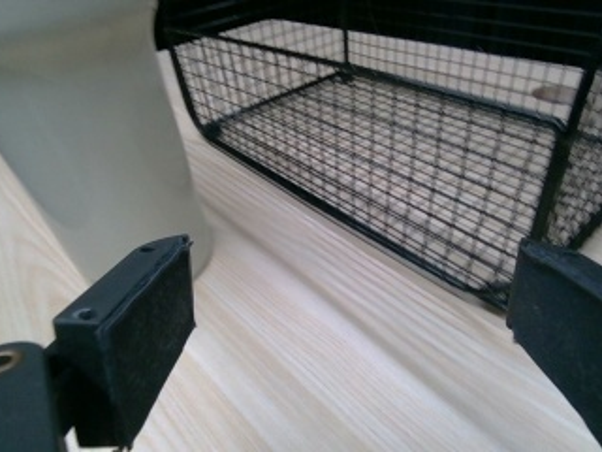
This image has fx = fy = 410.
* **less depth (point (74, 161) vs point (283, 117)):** point (74, 161)
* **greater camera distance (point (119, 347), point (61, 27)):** point (61, 27)
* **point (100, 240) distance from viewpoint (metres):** 0.204
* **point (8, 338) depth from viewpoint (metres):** 0.224
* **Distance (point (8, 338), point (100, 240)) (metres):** 0.083
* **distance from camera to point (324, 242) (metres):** 0.259
